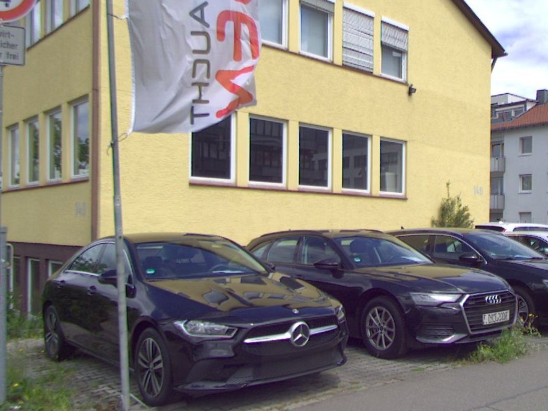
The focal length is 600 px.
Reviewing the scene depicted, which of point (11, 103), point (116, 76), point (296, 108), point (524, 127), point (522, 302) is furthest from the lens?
point (524, 127)

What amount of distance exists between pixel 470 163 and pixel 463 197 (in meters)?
1.20

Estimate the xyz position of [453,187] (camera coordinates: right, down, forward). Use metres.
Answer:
(5.96, -0.57, 19.29)

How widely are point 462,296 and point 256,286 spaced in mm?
2378

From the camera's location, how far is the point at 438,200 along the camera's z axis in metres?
18.8

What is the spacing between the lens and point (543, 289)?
771 cm

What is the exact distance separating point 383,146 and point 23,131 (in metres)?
10.2

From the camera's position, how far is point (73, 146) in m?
13.6

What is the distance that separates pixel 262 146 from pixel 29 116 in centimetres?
784

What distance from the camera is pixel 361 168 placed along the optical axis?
19.5m

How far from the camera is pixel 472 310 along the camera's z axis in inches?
241

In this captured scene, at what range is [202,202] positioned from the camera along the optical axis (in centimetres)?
1352

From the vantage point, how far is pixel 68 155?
44.7 ft

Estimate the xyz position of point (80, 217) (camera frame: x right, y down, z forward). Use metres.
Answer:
(-3.99, 0.25, 12.93)

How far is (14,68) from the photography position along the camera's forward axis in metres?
5.00

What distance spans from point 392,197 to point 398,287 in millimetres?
11212

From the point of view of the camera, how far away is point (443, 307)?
20.0 feet

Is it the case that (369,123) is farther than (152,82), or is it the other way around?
(369,123)

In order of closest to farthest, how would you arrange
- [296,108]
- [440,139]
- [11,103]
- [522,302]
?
[522,302], [296,108], [11,103], [440,139]

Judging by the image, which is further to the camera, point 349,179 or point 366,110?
point 349,179

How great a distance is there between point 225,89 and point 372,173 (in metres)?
12.0

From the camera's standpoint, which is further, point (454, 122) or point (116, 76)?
point (454, 122)

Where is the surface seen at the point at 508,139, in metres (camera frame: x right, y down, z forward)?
(17.75, -4.83, 43.69)
